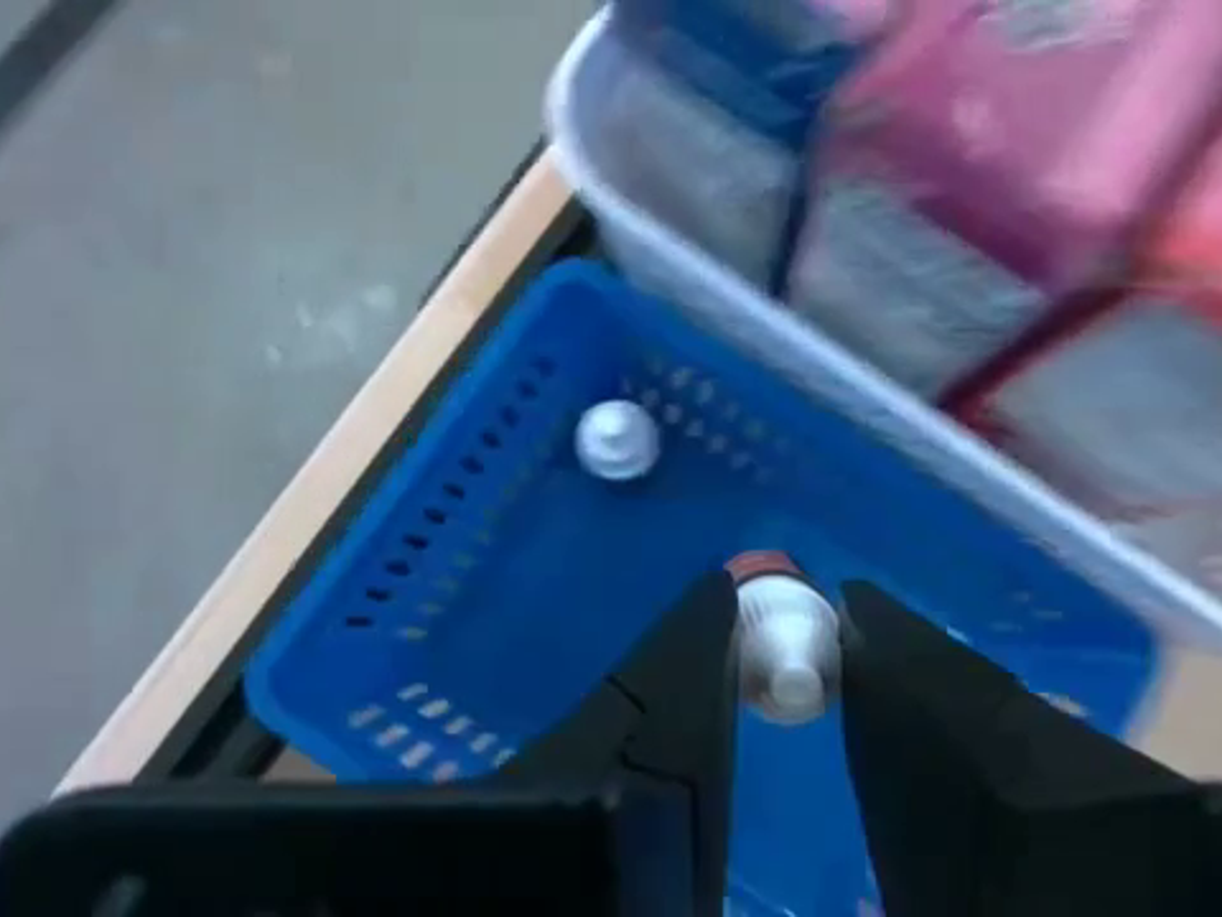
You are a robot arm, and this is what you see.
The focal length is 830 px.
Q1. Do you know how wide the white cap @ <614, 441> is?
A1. Approximately 1.9 cm.

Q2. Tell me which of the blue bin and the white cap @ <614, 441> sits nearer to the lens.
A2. The white cap.

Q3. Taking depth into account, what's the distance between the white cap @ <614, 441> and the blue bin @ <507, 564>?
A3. Approximately 5.2 cm.

